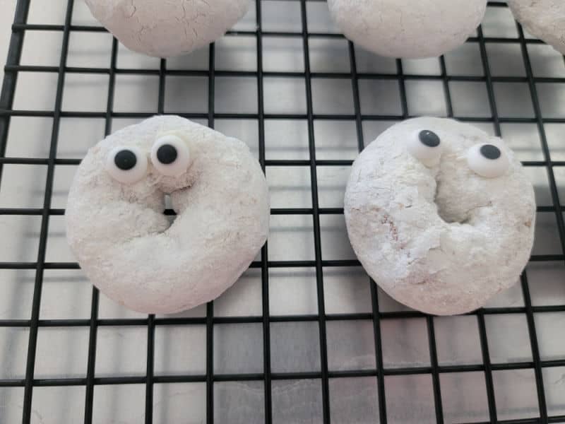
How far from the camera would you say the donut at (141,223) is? 19.5 centimetres
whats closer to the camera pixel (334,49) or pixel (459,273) pixel (459,273)
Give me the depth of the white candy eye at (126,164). 18.7 centimetres
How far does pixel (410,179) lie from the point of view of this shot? 19.6 centimetres
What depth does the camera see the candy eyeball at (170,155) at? 18.6 centimetres
